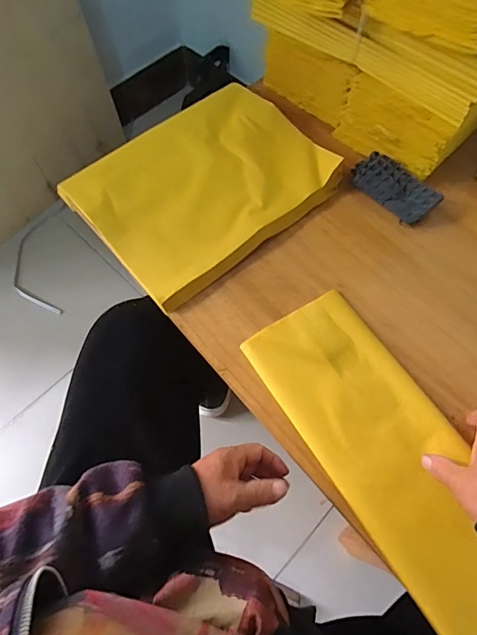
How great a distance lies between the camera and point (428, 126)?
18.81 inches

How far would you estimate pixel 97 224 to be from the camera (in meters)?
0.496

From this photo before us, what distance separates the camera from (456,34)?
388 millimetres

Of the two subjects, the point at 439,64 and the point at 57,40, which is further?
the point at 57,40

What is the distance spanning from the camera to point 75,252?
1082mm

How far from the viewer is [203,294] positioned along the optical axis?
1.568 feet

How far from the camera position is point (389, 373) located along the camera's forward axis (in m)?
0.428

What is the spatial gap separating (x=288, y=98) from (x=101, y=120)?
673 millimetres

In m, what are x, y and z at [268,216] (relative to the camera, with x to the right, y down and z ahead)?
(0.037, -0.122, 0.501)

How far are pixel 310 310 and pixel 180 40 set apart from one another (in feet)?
3.471

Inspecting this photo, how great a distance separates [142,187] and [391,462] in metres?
0.419

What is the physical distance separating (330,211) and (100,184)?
291 millimetres

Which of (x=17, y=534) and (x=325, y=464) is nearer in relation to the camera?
(x=17, y=534)

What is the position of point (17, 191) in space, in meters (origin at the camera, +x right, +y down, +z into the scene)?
(-0.540, -0.310, 1.010)

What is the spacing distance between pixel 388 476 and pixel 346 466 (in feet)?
0.123

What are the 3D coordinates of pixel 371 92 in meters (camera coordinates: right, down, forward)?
(0.163, -0.278, 0.508)

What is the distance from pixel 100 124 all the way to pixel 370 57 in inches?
32.12

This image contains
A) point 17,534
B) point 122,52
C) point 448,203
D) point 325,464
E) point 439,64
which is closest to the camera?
point 17,534

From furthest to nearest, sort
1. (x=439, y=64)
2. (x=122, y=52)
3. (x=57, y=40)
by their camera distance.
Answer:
(x=122, y=52)
(x=57, y=40)
(x=439, y=64)

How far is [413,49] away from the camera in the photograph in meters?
0.446

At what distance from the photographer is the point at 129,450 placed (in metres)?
0.433

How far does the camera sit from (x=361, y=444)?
39.1cm

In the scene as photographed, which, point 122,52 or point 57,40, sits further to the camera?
point 122,52
